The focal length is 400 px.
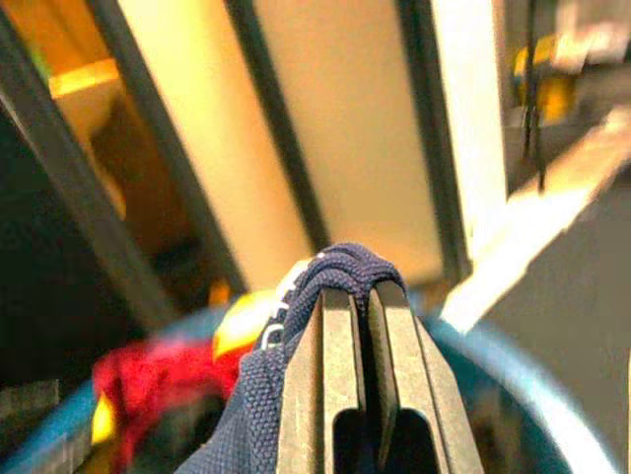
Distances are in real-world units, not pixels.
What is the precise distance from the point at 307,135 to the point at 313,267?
82.2cm

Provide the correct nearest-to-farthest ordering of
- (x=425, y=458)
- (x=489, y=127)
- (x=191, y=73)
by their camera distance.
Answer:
(x=425, y=458) → (x=191, y=73) → (x=489, y=127)

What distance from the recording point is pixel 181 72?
783 mm

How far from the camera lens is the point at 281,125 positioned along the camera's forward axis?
88.3 cm

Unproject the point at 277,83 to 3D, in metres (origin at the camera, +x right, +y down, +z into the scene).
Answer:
(-0.080, -0.318, 0.858)

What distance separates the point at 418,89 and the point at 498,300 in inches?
23.33

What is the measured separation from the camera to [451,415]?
6.7 centimetres

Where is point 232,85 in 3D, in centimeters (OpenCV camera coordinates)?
(-17.1, -30.3, 83.0)

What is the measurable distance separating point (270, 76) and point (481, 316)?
781 millimetres

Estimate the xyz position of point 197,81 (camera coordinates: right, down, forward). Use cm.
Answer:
(-23.3, -29.9, 79.8)

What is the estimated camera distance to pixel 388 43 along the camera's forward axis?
0.856 metres

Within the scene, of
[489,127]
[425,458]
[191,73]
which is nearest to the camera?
[425,458]

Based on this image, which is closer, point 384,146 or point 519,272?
point 384,146

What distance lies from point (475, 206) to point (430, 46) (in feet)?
1.377

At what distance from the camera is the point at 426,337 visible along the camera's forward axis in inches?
3.21

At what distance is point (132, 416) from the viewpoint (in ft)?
0.782

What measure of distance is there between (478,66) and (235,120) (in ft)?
1.931

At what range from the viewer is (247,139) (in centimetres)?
85.7

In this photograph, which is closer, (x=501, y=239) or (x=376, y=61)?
(x=376, y=61)

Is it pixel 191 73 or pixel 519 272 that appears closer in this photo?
pixel 191 73

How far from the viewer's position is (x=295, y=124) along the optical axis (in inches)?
34.92

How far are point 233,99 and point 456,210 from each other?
595 millimetres

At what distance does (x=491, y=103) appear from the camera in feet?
3.306
